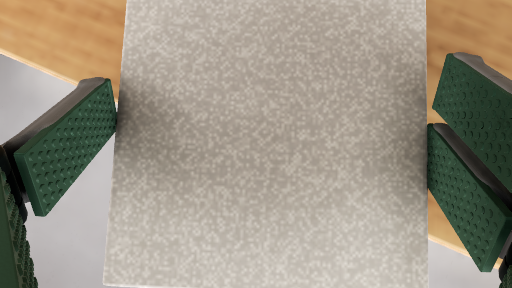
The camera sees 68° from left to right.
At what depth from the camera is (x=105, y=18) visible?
10.79 inches

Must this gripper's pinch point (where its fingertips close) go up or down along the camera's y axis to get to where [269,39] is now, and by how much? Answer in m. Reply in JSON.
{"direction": "up", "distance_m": 0.038}

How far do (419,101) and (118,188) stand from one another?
14.9 cm

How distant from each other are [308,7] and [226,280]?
0.449ft

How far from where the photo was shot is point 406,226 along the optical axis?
0.173 meters

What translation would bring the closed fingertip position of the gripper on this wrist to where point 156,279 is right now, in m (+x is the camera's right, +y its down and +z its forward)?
(-0.053, 0.076, -0.002)

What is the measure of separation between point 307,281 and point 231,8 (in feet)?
0.446

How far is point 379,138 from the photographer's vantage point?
17.8 cm

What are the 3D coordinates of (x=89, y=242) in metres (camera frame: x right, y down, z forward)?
(-0.191, 0.113, 0.432)

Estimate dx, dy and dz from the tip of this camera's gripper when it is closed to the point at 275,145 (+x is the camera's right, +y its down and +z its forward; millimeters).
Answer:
(2, 14, 4)

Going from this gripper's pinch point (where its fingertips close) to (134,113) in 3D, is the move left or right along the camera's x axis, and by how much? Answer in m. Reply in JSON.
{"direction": "left", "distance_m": 0.066}

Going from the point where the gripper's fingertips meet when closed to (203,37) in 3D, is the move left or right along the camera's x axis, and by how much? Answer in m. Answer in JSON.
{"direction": "left", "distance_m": 0.033}

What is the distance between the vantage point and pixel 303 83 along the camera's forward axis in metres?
0.182

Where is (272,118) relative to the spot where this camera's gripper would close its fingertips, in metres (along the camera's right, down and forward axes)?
(0.001, 0.001, 0.005)

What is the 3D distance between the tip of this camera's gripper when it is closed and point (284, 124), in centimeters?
0.9

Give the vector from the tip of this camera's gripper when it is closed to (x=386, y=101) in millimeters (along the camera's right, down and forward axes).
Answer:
(56, -7, 5)

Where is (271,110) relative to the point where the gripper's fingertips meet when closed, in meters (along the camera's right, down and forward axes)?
(0.001, -0.003, 0.006)

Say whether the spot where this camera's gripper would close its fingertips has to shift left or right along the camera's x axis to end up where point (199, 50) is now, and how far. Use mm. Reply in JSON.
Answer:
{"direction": "left", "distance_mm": 35}

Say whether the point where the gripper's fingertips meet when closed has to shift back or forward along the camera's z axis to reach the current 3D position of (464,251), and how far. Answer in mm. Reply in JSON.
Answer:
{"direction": "forward", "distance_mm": 79}

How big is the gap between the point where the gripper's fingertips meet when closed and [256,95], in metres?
0.014
